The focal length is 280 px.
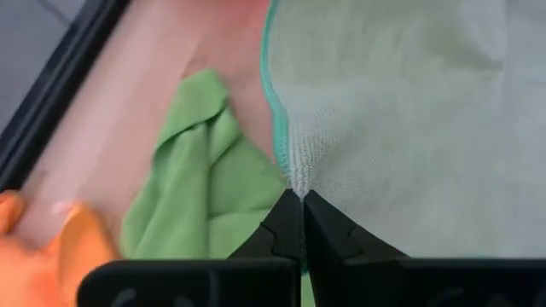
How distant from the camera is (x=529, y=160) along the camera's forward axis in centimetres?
23.0

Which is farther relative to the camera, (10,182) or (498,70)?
(10,182)

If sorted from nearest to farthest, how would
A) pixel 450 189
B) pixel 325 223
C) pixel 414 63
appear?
pixel 325 223 < pixel 450 189 < pixel 414 63

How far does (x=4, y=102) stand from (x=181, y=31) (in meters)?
0.209

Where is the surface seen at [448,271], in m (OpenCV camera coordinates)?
(0.022, 0.015, 0.035)

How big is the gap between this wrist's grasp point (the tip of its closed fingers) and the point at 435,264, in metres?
0.075

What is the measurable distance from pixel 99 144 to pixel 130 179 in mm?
57

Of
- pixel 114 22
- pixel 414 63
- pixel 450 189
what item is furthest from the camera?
pixel 114 22

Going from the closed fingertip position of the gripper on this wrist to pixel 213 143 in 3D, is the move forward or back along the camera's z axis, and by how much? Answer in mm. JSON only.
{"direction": "forward", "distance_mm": 152}

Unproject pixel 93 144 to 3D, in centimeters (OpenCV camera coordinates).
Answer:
(-19.5, -1.2, 29.3)

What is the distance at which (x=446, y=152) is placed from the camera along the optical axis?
9.28 inches

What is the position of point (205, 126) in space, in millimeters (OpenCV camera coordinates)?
(-67, -28, 266)

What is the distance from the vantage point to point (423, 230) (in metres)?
0.223

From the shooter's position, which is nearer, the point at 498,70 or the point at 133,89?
the point at 498,70

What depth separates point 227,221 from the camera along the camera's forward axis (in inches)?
9.67

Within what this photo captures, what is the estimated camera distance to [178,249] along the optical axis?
0.228 meters

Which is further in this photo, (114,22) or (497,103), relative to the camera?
(114,22)

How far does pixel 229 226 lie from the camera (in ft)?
0.798

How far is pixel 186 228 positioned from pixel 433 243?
0.667 feet

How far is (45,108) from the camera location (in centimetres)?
29.4

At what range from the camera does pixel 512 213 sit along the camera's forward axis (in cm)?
22.2

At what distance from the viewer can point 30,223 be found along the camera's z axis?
10.76 inches

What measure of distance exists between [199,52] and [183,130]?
0.359ft

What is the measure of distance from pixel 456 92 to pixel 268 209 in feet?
0.658

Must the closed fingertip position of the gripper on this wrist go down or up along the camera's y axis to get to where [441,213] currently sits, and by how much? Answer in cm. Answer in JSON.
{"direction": "down", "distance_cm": 2.8}

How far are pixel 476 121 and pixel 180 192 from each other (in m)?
0.267

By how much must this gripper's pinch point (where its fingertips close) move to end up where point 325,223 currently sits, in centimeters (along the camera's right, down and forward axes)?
(0.4, -0.1, -3.3)
